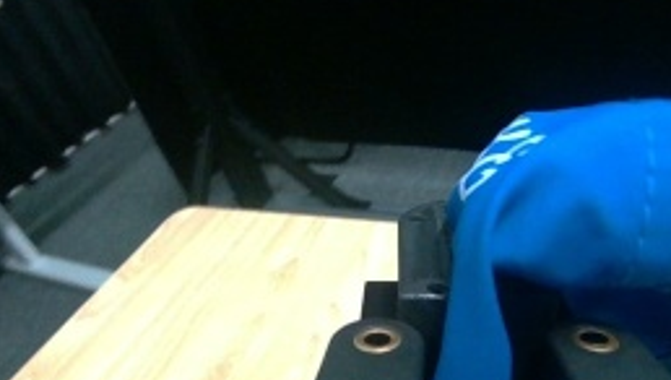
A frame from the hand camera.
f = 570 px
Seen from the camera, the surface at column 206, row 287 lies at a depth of fifty-three centimetres.
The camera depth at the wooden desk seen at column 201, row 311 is fifty centimetres.
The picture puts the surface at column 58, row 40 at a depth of two hundred thirty centimetres.
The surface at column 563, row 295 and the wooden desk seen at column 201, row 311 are forty-six centimetres apart.
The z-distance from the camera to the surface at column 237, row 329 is forty-seven centimetres.
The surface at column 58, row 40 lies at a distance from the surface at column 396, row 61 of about one hundred forty-four centimetres.
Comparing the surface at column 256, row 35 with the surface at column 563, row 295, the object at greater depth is the surface at column 256, row 35.
